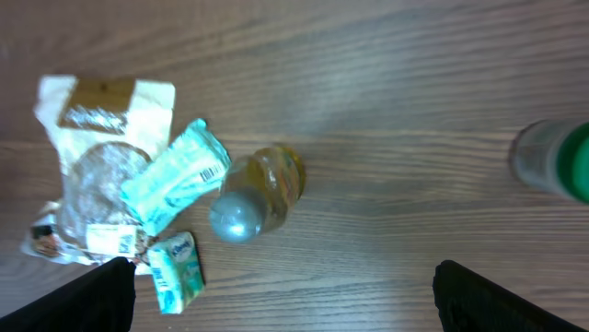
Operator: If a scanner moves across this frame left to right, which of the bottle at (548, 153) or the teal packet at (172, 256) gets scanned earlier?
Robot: The teal packet.
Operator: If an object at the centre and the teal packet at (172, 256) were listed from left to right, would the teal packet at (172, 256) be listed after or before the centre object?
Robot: Before.
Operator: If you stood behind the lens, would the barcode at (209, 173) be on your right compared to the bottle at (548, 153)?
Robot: No.
